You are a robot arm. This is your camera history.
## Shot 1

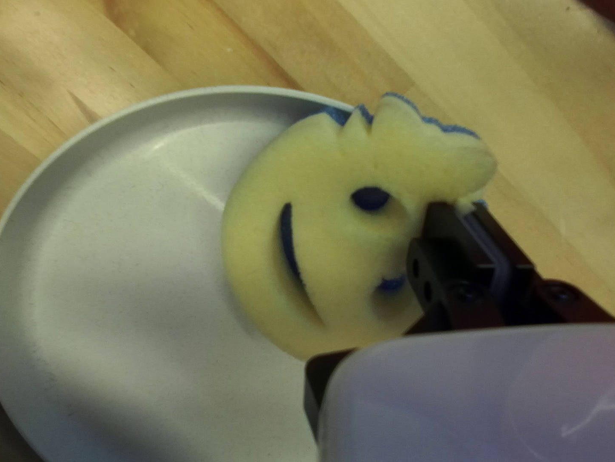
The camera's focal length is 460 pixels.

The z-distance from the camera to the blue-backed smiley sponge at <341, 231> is 16.1 cm.
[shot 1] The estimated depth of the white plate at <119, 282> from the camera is 22.3 cm.
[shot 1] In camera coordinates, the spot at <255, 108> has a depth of 19.2 cm.
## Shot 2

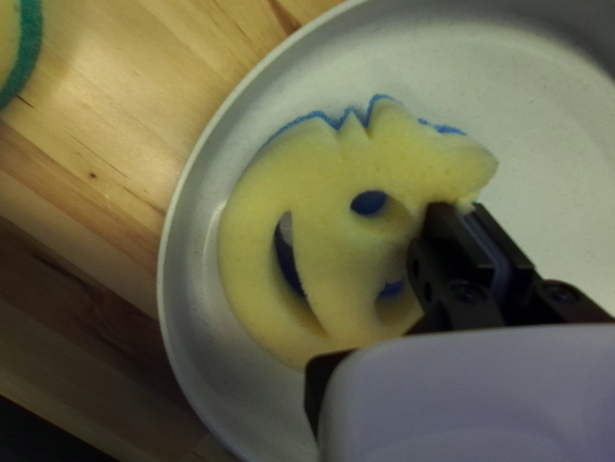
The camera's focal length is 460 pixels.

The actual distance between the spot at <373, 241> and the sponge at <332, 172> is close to 2.8 cm.
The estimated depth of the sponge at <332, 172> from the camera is 15.3 cm.
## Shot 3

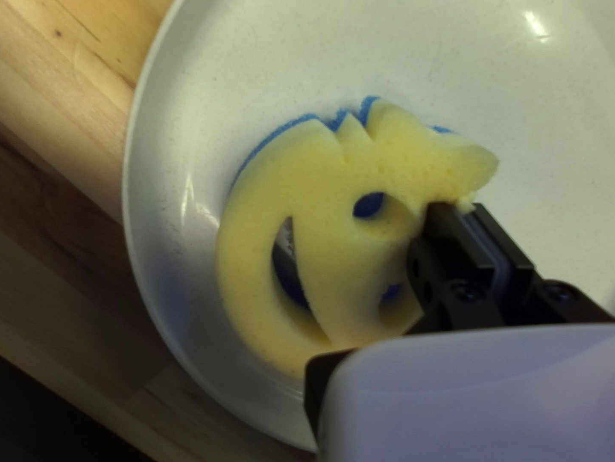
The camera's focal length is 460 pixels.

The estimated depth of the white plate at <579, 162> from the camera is 20.9 cm.
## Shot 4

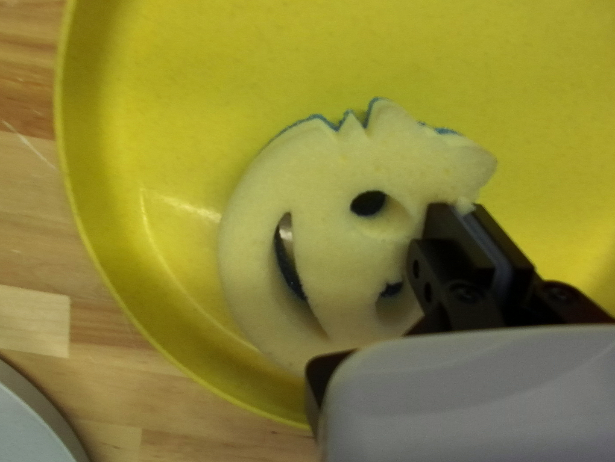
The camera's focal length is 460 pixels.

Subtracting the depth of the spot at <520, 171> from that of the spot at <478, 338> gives -11.9 cm.
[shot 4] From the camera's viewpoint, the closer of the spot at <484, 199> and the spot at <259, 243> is the spot at <259, 243>.
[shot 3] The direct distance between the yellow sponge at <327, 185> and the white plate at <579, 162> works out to 12.6 cm.
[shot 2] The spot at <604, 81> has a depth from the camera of 19.8 cm.
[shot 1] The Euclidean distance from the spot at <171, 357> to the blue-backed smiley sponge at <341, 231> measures 13.4 cm.
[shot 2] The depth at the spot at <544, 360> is 7.6 cm.
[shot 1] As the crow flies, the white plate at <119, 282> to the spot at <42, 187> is 6.0 cm.
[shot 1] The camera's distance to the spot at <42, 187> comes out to 18.8 cm.
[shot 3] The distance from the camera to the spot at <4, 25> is 15.3 cm.
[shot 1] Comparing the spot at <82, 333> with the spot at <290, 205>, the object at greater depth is the spot at <82, 333>.
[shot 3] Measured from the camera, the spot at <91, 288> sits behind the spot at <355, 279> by 2.5 cm.
